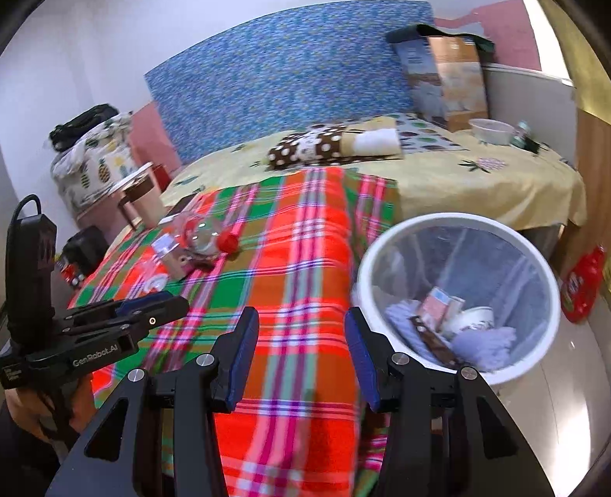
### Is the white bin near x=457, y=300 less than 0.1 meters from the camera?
no

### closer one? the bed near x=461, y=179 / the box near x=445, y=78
bed

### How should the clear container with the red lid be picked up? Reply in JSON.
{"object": "clear container with red lid", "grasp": "around the clear body", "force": "gentle", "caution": "avoid knocking nearby items"}

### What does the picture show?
Black grippers are in a bedroom with a bright plaid cloth holding various items, a round white bin with things inside, and a bed behind them.

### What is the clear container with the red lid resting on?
It is resting on the plaid cloth.

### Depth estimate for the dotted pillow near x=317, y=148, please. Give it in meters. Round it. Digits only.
0.76

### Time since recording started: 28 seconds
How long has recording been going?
Recording has been going for 28 seconds.

